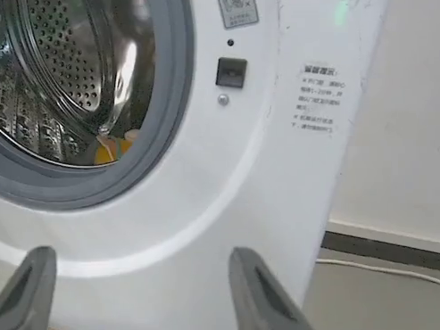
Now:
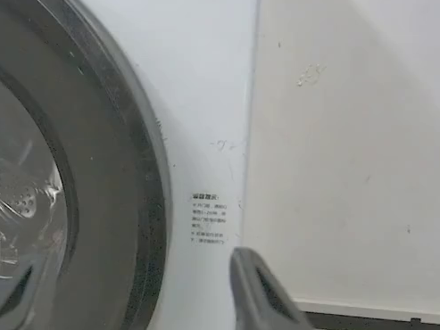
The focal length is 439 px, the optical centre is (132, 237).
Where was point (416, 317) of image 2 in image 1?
out of view
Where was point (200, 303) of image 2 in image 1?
[288, 201]
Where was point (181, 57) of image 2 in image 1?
out of view
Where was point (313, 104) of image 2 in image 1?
out of view
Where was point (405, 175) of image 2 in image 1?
out of view
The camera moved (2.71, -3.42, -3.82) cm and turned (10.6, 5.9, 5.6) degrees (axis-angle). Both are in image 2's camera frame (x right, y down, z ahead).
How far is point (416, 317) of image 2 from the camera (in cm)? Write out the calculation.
In image 1: out of view, so can't triangulate
Estimated depth ≈ 91.5 cm
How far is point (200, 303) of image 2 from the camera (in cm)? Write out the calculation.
In image 1: (288, 201)
Lens distortion: small
Corrected for the turn = (288, 201) rotated by (-10.6, -5.9, -5.6) degrees = (238, 270)
Disparity in x = 238 − 200 = 38 px
Pixels from centre = 238 − 132 = 106 px
Depth = (focal length × move right − pixels from centre × move ahead) ÷ disparity = (439 × 2.71 − 106 × (-3.82)) ÷ 38 = (1189.69 − (-404.92)) ÷ 38 = 1594.61 ÷ 38 = 42.0 cm
